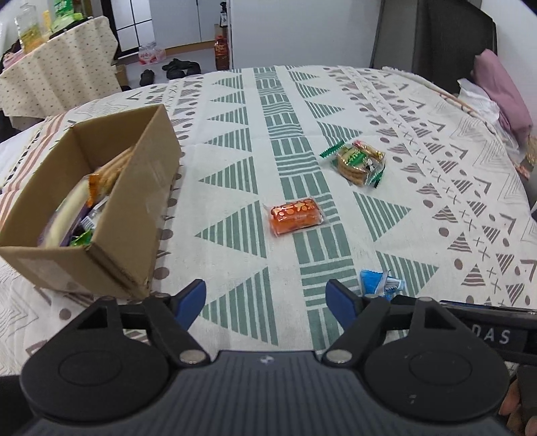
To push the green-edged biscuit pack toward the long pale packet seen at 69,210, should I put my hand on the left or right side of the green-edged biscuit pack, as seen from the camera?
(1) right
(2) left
1
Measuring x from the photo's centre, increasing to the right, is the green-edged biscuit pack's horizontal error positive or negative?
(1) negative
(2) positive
2
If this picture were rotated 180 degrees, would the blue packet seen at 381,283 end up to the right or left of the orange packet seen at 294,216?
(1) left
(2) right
1
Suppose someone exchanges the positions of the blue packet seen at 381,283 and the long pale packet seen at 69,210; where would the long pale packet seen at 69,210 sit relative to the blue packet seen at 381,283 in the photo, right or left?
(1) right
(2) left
1
